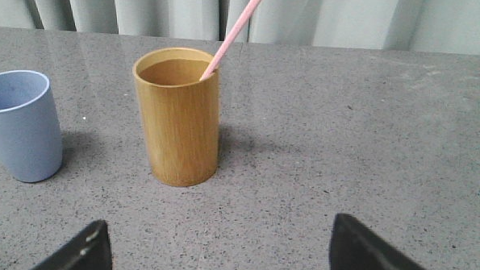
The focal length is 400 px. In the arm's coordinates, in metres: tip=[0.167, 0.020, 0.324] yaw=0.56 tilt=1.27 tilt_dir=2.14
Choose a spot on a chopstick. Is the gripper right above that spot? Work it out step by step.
Chopstick: pixel (234, 31)
Going straight down, the gripper lands: below the picture
Error right in the picture ≈ 0.008 m
Error up in the picture ≈ 0.250 m
Picture right, in the arm's axes = (cos(yaw), sin(yaw)) = (cos(0.56), sin(0.56)) = (0.847, 0.531)
Picture up, in the arm's axes = (-sin(yaw), cos(yaw)) = (-0.531, 0.847)
Move = error right · picture right + error up · picture up = 0.008 · (0.847, 0.531) + 0.250 · (-0.531, 0.847) = (-0.126, 0.216) m
Goal = tip + move = (0.167, 0.020) + (-0.126, 0.216) = (0.041, 0.236) m
Length of the move = √((-0.126)² + 0.216²) = 0.250 m
Lined up (within 0.02 m)? 0.250 ≥ 0.02, so no
